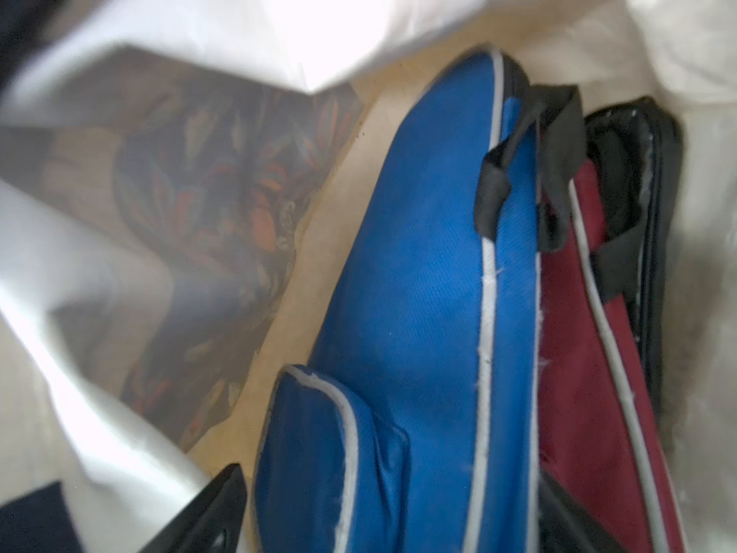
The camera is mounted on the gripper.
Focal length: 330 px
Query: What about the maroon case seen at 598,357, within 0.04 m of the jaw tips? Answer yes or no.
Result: no
